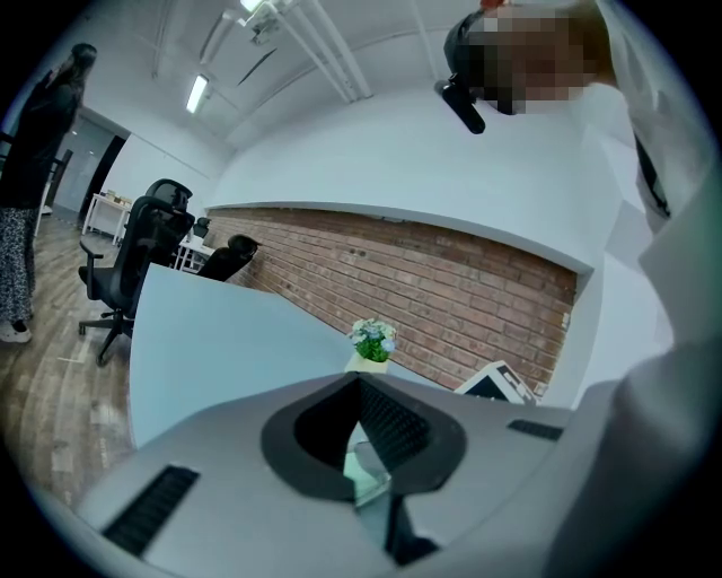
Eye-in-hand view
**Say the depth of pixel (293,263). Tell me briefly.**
Roughly 1160 mm from the viewpoint.

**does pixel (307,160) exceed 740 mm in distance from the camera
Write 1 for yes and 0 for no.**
1

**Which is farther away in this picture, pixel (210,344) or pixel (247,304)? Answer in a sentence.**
That would be pixel (247,304).

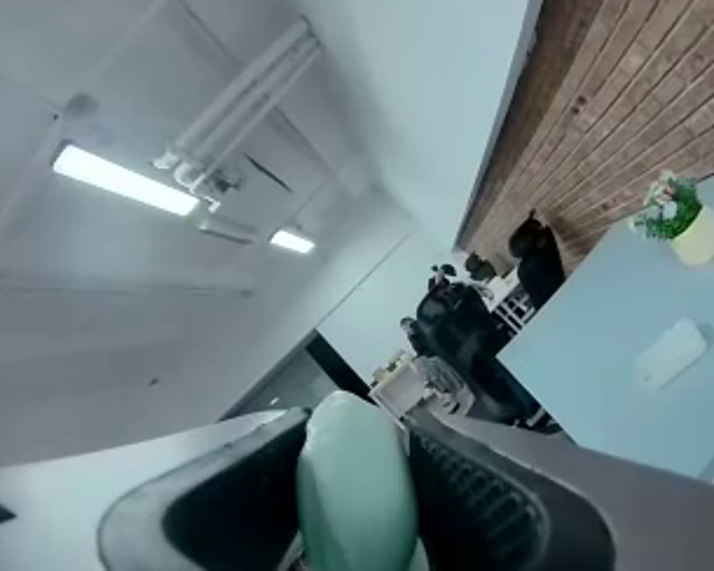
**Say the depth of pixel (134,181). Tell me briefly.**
Roughly 1934 mm from the viewpoint.

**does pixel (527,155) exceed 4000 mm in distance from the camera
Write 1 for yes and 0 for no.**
0

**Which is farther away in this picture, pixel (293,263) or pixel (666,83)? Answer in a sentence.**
That would be pixel (293,263).

